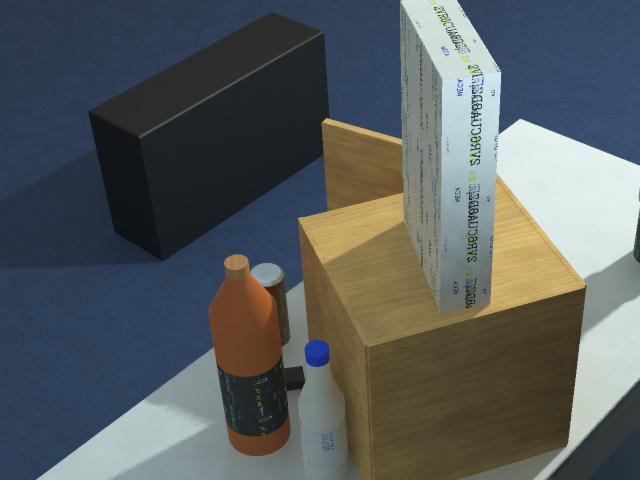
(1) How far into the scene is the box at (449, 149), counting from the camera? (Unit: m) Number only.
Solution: 1.19
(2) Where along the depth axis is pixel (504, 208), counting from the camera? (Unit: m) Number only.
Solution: 1.48
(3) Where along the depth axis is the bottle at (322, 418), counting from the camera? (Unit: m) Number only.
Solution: 1.41
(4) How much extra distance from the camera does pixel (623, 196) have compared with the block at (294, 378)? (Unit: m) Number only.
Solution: 0.32
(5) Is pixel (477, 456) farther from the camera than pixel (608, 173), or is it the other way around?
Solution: pixel (608, 173)
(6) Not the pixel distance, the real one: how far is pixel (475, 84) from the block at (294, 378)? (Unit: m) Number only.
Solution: 0.64
